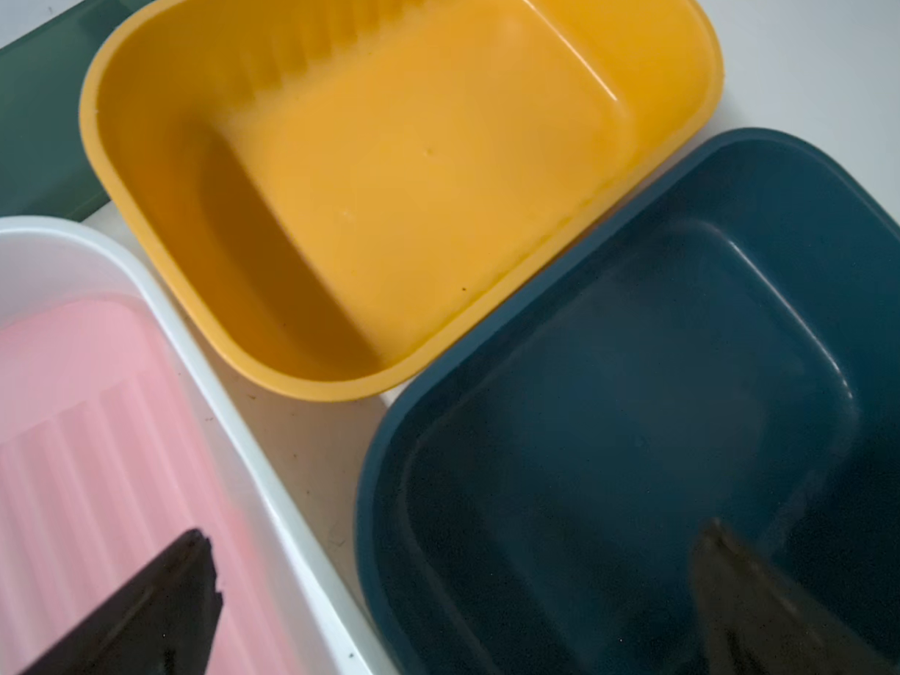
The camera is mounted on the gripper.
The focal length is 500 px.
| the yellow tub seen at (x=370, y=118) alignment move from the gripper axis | Left by 4.4 centimeters; up by 4.0 centimeters |
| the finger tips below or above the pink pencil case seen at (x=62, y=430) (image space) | Below |
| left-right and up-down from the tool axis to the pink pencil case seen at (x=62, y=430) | Left by 14.2 centimeters; down by 4.0 centimeters |
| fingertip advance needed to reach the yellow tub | 19.8 centimeters |
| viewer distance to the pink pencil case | 17.8 centimeters |
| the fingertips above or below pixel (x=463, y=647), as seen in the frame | Above |
